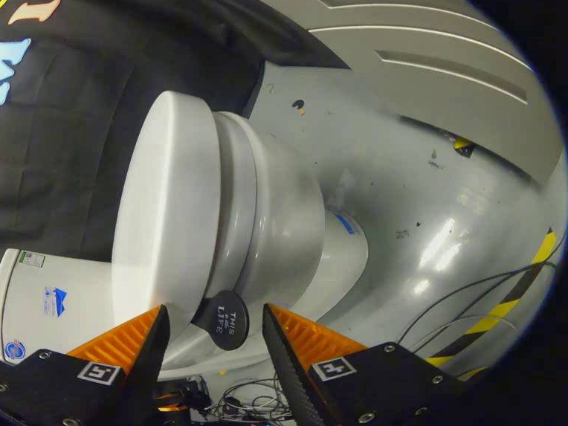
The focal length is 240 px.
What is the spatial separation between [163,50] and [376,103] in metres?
0.83

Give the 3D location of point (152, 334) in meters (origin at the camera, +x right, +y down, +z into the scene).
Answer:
(-0.060, 0.071, 0.093)

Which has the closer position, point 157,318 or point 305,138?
point 157,318

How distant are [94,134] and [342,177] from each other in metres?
0.92

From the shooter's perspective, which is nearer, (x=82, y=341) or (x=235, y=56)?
(x=82, y=341)

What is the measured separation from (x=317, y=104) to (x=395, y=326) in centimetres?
72.6

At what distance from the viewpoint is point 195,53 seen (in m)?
0.76

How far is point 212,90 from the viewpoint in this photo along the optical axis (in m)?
0.87

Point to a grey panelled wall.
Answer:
(404, 27)

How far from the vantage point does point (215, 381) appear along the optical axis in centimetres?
63.5

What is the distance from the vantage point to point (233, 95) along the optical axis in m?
0.93

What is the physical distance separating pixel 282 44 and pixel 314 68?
0.19 meters

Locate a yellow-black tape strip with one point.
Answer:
(523, 279)

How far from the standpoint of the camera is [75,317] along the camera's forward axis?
28.8 centimetres

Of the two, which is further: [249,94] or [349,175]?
[249,94]

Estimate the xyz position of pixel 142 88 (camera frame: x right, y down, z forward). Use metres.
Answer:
(-0.518, -0.571, 0.716)

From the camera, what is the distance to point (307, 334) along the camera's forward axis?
110 millimetres

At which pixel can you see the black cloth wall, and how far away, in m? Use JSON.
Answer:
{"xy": [47, 153], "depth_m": 0.605}

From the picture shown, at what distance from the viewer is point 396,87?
32.3 cm

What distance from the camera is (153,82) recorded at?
0.73 m
